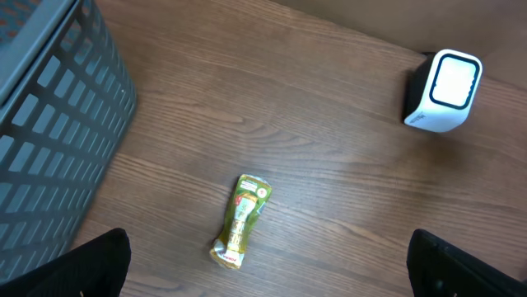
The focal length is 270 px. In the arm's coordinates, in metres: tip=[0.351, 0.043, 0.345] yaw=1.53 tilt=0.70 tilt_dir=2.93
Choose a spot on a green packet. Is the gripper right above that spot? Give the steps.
Green packet: pixel (251, 195)
Going straight down, the gripper lands at: (234, 221)
Gap right in the image ≈ 0.024 m
Gap up in the image ≈ 0.038 m
Image right, in the arm's axes = (cos(yaw), sin(yaw)) = (cos(1.53), sin(1.53)) = (0.041, 0.999)
Image up, in the arm's axes = (-sin(yaw), cos(yaw)) = (-0.999, 0.041)
Move = gap right · image right + gap up · image up = 0.024 · (0.041, 0.999) + 0.038 · (-0.999, 0.041) = (-0.037, 0.026) m
Goal = tip + move = (0.351, 0.043) + (-0.037, 0.026) = (0.314, 0.069) m
Length of the move = √((-0.037)² + 0.026²) = 0.045 m
Lined up (within 0.02 m)? 0.045 ≥ 0.02, so no
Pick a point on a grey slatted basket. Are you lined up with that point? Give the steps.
Grey slatted basket: pixel (68, 106)
Going straight down, the gripper lands at: (234, 221)
Gap right in the image ≈ -0.169 m
Gap up in the image ≈ 0.110 m
Image right, in the arm's axes = (cos(yaw), sin(yaw)) = (cos(1.53), sin(1.53)) = (0.041, 0.999)
Image up, in the arm's axes = (-sin(yaw), cos(yaw)) = (-0.999, 0.041)
Move = gap right · image right + gap up · image up = -0.169 · (0.041, 0.999) + 0.110 · (-0.999, 0.041) = (-0.117, -0.164) m
Goal = tip + move = (0.351, 0.043) + (-0.117, -0.164) = (0.234, -0.121) m
Length of the move = √((-0.117)² + (-0.164)²) = 0.201 m
Lined up (within 0.02 m)? 0.201 ≥ 0.02, so no
